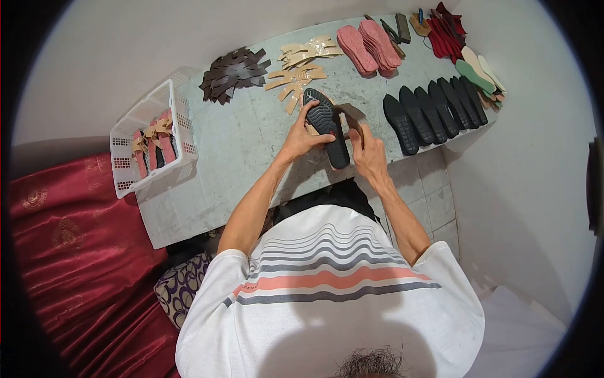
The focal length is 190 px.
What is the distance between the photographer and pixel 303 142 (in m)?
0.461

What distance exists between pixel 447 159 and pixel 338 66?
4.169 ft

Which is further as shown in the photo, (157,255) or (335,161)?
(157,255)

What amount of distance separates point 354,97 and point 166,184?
0.865 meters

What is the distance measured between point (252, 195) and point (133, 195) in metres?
0.820

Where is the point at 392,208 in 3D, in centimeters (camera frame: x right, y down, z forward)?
(19.1, 4.7, 39.9)

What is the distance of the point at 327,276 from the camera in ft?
0.709

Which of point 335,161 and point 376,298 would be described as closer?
point 376,298

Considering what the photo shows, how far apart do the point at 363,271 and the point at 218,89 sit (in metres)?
0.757

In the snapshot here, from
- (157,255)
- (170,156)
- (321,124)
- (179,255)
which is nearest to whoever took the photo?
(321,124)

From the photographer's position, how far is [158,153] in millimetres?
673

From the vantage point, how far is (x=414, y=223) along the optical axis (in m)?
0.385

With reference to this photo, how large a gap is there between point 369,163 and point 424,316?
318 mm

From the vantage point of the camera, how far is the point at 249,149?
2.228ft

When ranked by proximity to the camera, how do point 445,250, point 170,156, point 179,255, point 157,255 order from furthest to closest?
1. point 179,255
2. point 157,255
3. point 170,156
4. point 445,250

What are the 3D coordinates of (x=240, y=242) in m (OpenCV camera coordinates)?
(-0.134, 0.112, 0.364)

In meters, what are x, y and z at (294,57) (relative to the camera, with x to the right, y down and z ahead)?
(-0.046, -0.498, 0.626)

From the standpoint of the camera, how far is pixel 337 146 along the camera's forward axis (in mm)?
507

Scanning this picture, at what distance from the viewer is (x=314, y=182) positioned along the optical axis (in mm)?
671

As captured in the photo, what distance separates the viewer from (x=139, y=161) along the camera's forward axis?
0.660 meters

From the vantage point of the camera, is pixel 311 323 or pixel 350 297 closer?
pixel 311 323

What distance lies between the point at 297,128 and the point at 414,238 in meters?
0.379

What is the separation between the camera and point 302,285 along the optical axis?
0.682 feet
